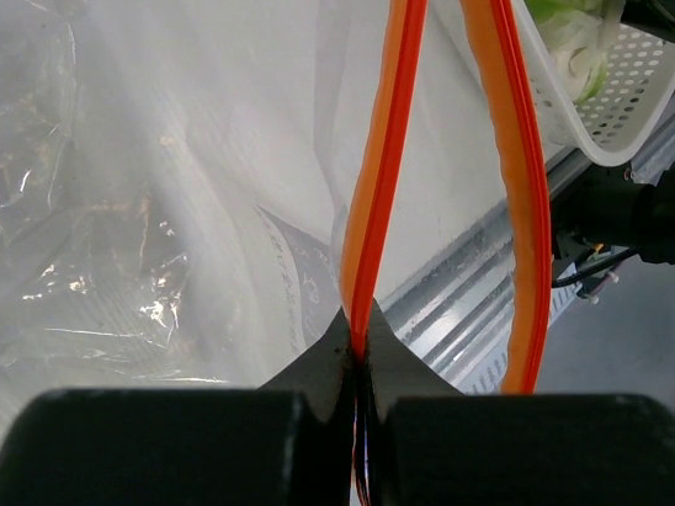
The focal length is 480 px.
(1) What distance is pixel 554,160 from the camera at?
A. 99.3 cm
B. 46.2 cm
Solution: B. 46.2 cm
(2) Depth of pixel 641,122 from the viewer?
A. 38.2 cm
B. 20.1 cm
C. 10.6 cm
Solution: A. 38.2 cm
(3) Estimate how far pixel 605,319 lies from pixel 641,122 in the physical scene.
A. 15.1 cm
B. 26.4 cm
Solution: B. 26.4 cm
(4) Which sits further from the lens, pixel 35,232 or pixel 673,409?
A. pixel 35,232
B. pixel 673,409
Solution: B. pixel 673,409
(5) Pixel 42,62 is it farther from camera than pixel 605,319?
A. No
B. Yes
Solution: A. No
